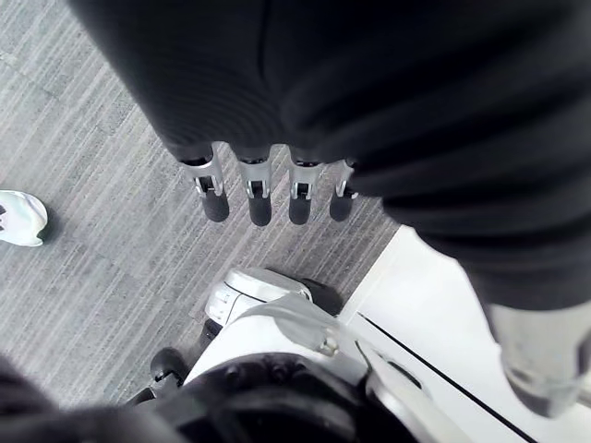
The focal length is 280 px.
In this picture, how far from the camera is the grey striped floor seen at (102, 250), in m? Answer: 0.604m
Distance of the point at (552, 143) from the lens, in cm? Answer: 4.6cm
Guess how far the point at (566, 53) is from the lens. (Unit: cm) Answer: 3.9cm
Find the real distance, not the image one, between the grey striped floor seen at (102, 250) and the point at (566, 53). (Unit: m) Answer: 0.737m
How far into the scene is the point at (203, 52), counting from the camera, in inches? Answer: 2.2in
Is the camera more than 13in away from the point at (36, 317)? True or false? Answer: true
